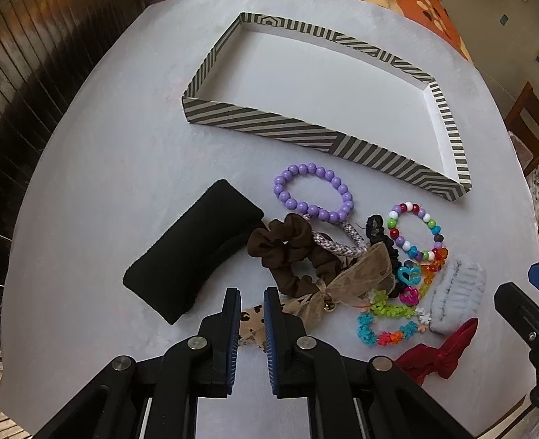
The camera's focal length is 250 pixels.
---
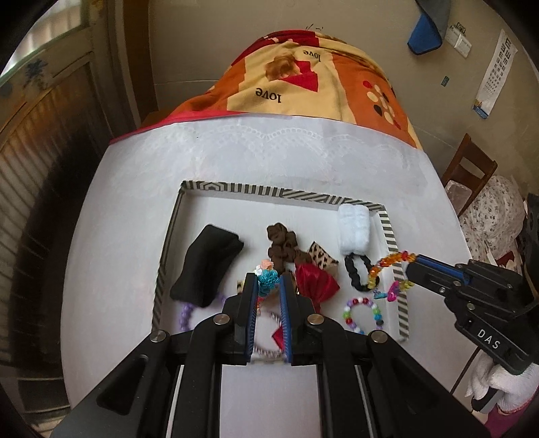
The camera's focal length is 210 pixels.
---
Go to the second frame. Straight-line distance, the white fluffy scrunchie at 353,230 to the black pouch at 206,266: 0.205 metres.
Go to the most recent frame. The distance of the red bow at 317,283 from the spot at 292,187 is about 0.160 metres.
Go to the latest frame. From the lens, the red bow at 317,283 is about 0.228 metres away.
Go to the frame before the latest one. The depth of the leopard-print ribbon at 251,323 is 0.164 metres.
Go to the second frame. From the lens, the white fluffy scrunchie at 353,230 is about 0.281 metres away.
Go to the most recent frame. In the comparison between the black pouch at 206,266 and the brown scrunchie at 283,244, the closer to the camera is the black pouch.
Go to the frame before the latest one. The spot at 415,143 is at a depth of 0.269 metres.
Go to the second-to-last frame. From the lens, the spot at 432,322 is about 0.185 metres away.
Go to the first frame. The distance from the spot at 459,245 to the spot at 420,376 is 0.161 metres.
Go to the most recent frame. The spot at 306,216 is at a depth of 0.319 metres.
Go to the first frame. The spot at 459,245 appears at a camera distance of 0.231 metres.
